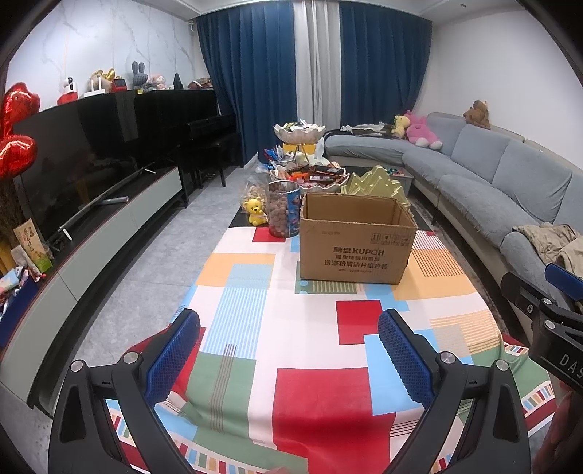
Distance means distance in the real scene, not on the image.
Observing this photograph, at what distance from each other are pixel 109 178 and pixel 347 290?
5.423 feet

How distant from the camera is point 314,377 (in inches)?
12.30

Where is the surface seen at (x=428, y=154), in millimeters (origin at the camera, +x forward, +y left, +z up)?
(1636, -1282, 862)

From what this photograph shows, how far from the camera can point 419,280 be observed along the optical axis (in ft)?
1.536

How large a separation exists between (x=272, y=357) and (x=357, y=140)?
2096 millimetres

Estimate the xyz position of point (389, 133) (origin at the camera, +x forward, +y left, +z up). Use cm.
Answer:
(206.0, -110.3, 125.3)

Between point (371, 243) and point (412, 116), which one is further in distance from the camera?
point (412, 116)

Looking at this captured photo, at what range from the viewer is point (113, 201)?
106.7cm

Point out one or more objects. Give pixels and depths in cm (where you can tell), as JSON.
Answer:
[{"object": "TV", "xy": [79, 153]}, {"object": "colourful tablecloth", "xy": [254, 310], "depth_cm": 43.0}, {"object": "gold tin", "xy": [379, 184], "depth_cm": 57.2}, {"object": "open brown cardboard box", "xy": [356, 242], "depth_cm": 41.4}]

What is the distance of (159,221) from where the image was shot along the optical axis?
1.626 metres

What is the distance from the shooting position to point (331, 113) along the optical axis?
238.6 cm

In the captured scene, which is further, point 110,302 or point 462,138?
point 462,138

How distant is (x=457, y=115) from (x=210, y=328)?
309.7 centimetres

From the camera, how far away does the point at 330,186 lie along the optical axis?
0.663 m

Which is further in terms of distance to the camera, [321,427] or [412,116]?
[412,116]

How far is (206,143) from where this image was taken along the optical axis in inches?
75.49

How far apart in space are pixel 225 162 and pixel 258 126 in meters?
0.643

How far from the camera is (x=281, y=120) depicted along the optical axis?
2414mm
